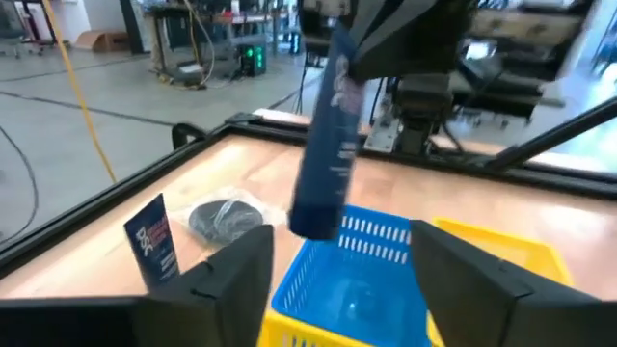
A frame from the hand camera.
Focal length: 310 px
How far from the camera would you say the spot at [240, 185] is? Approximately 47.3 centimetres
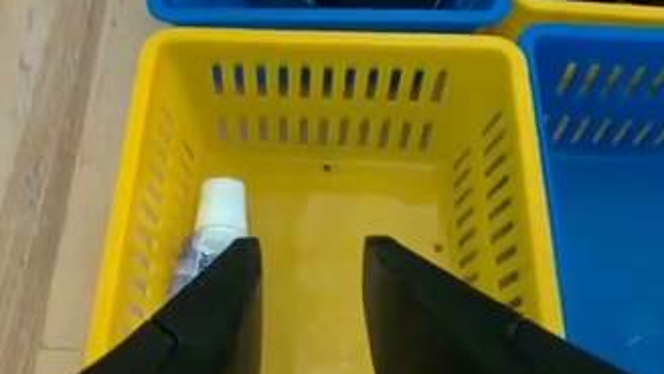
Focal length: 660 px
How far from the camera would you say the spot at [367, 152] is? Approximately 23.8 centimetres
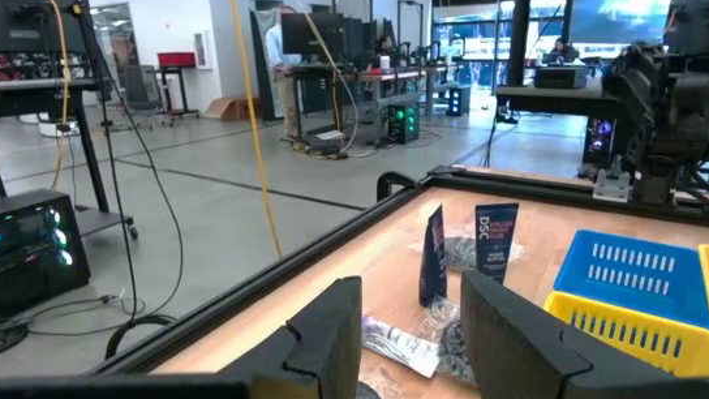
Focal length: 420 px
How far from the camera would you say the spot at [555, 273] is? Approximately 48.5 centimetres
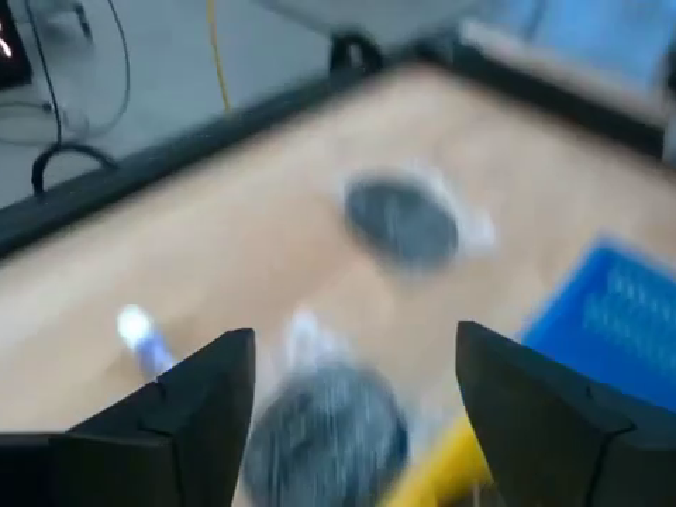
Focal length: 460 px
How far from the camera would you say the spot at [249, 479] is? Approximately 21.0 centimetres
